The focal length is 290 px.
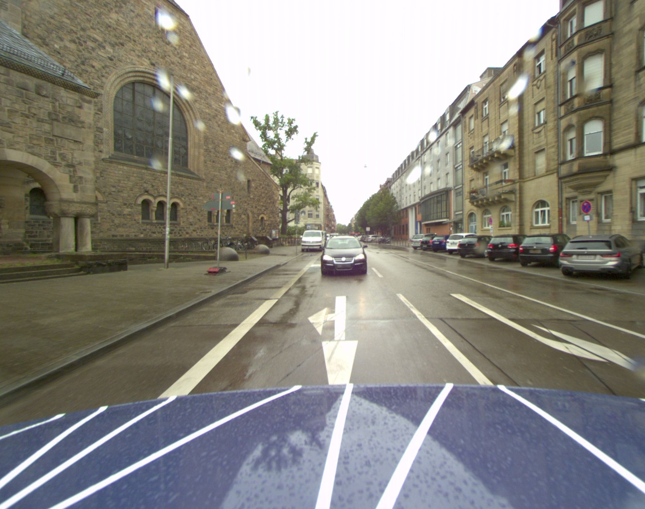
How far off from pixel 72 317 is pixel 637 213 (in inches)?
850

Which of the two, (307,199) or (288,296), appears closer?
(288,296)

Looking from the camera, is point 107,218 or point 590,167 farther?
point 107,218

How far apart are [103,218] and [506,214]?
99.4 feet

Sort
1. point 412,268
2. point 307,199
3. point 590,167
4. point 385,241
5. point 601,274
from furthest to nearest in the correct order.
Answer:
point 307,199 > point 385,241 > point 590,167 > point 412,268 > point 601,274

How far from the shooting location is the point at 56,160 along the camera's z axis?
10.9 m

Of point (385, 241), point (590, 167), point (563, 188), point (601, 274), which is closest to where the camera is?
point (601, 274)

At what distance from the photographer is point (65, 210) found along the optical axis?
1120 cm

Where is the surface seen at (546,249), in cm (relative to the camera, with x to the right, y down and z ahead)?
(974, -19, 1184)

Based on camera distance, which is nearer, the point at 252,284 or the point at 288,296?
the point at 288,296

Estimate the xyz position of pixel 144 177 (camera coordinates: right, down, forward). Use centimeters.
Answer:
(-1171, -519, 2070)

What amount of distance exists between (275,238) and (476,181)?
22963 millimetres

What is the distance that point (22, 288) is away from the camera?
9005 millimetres

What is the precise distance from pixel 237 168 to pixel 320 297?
23.2 meters

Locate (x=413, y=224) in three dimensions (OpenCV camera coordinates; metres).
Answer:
(19.86, -6.50, 61.44)

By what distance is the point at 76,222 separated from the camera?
38.5 ft

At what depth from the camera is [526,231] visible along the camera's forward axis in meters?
21.5

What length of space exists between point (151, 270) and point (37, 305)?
593 centimetres

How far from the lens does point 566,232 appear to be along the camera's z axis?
17319mm

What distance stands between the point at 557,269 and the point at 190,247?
23.4 metres

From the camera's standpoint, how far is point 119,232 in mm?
19608

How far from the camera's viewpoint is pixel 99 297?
25.9ft

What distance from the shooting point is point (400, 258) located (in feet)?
63.9
